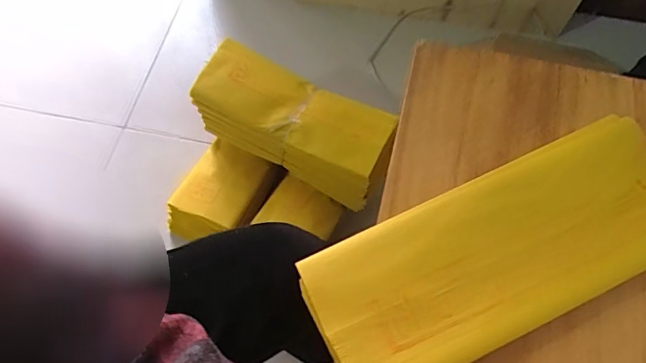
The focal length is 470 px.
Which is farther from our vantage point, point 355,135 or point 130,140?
point 130,140

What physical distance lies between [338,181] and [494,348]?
0.41 meters

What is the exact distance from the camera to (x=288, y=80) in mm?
721

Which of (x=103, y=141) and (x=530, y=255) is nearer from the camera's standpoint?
(x=530, y=255)

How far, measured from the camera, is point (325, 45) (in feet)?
4.40

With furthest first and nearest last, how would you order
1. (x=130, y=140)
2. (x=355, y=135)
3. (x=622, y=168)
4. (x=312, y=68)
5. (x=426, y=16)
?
(x=312, y=68)
(x=426, y=16)
(x=130, y=140)
(x=355, y=135)
(x=622, y=168)

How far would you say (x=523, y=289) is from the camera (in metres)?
0.37

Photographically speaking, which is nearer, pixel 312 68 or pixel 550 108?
pixel 550 108

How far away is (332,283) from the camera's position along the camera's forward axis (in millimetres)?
360

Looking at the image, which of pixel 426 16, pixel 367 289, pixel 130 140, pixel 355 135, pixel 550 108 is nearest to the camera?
pixel 367 289

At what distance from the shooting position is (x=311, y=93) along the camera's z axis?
72.5 cm

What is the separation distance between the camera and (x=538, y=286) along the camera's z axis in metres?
0.37

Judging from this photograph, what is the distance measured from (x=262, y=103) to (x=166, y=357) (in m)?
0.48

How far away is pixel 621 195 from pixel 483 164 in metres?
0.11

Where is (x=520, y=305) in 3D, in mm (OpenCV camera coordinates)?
(151, 94, 363)

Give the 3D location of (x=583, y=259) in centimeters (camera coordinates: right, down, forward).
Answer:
(20.5, 6.1, 37.7)

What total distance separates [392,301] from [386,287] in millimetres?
11

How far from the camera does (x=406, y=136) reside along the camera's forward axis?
43.0 centimetres

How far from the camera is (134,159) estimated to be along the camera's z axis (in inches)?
38.31

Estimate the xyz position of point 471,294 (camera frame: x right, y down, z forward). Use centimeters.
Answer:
(11.3, 8.7, 36.3)

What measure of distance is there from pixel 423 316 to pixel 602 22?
1.00 metres

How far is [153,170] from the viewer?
983mm

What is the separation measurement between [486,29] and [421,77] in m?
0.67
